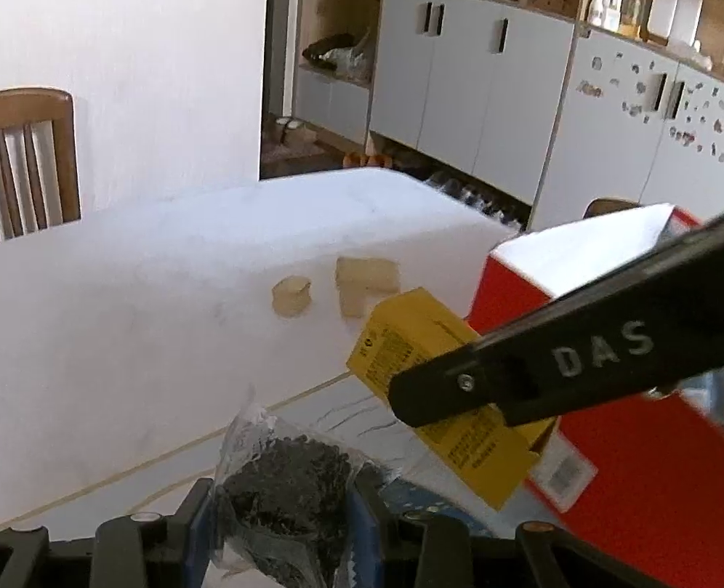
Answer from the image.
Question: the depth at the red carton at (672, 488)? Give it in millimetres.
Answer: It's roughly 214mm from the lens.

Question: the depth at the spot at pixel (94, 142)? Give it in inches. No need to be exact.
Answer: Close to 42in.

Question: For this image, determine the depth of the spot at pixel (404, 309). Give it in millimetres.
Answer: About 192mm from the camera.

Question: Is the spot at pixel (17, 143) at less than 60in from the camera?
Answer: yes

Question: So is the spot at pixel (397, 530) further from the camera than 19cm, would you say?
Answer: no

